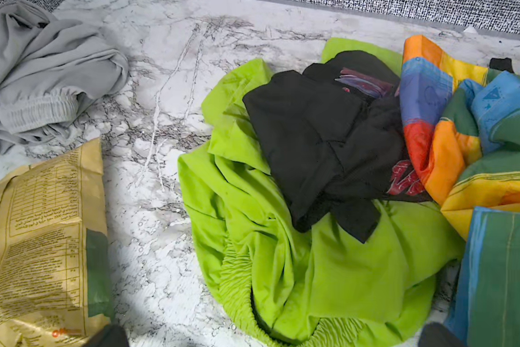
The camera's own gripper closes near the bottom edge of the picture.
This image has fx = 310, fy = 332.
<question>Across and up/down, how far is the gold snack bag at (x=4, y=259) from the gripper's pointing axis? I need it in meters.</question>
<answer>left: 0.257 meters; down: 0.119 meters</answer>
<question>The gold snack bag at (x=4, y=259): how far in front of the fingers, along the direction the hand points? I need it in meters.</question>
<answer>about 0.167 meters</answer>
